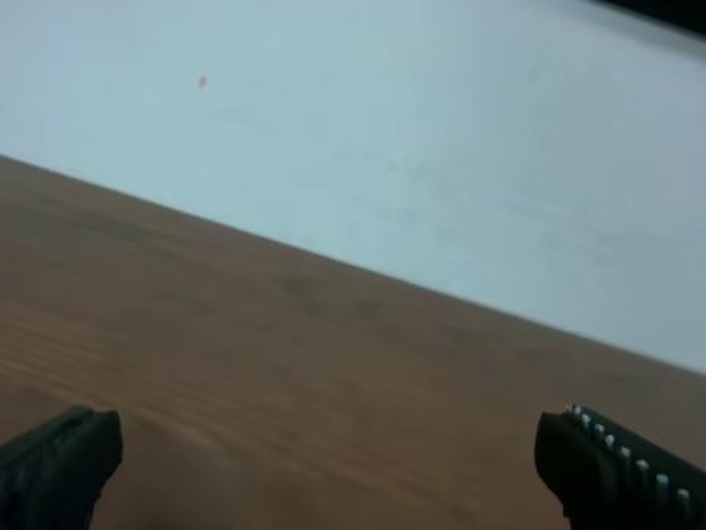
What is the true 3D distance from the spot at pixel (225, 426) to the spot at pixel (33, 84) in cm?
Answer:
50.0 cm
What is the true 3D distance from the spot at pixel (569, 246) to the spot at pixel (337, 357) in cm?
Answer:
35.3 cm
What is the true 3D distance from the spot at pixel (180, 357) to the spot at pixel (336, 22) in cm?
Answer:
38.9 cm
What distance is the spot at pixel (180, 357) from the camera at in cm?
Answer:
38.0 cm
